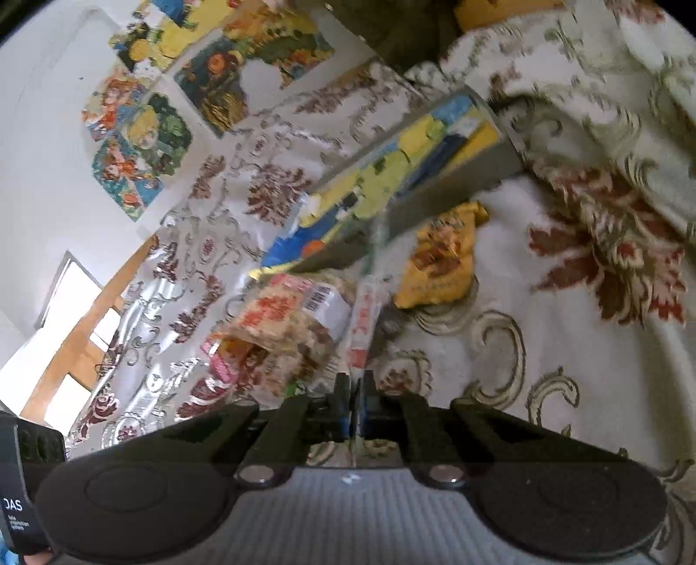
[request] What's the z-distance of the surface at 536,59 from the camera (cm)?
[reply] Estimated at 22.7 centimetres.
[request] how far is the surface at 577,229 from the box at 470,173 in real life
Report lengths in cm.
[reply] Looks like 11.5 centimetres.
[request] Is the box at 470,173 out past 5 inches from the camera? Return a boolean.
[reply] true
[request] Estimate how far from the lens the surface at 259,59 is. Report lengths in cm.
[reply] It's roughly 87.5 centimetres from the lens.
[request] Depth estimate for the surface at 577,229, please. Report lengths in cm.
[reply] 17.3 centimetres from the camera.
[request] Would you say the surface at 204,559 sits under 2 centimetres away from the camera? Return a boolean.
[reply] false
